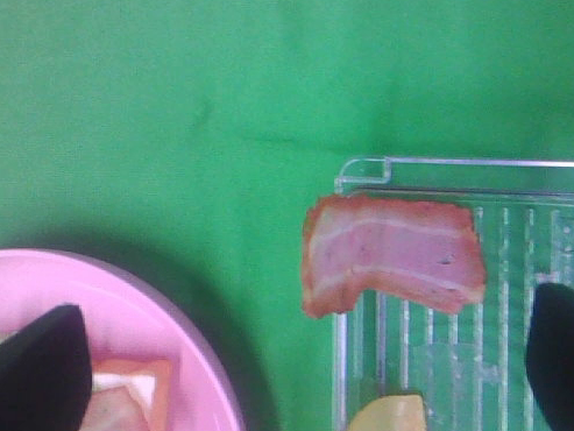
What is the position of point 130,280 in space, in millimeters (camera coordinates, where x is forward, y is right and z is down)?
(269, -71, 29)

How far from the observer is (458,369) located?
274 millimetres

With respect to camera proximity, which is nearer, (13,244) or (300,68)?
(300,68)

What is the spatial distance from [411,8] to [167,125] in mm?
132

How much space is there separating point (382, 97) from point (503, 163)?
64 millimetres

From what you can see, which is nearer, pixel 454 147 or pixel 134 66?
pixel 454 147

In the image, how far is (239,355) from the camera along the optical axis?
0.959ft

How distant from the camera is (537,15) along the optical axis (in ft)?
0.86

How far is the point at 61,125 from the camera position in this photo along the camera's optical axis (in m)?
0.30

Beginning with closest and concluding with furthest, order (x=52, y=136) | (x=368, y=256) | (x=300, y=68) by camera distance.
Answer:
(x=368, y=256)
(x=300, y=68)
(x=52, y=136)

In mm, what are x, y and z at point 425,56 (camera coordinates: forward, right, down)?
(272, 66, -75)

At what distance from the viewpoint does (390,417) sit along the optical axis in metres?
0.27

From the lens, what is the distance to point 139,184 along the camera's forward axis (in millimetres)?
298

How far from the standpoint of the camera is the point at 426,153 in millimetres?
273

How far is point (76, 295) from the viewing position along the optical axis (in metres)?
0.30

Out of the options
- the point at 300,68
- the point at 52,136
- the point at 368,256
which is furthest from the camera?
the point at 52,136

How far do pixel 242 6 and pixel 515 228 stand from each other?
0.17 m

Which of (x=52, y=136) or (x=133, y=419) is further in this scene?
(x=52, y=136)

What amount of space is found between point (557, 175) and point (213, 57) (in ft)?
0.56

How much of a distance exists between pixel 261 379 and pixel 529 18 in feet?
0.70

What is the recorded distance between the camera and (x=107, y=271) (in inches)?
10.41

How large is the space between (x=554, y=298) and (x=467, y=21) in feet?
0.64

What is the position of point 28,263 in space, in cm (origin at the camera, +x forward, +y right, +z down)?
(28.7, -12.5, 2.3)
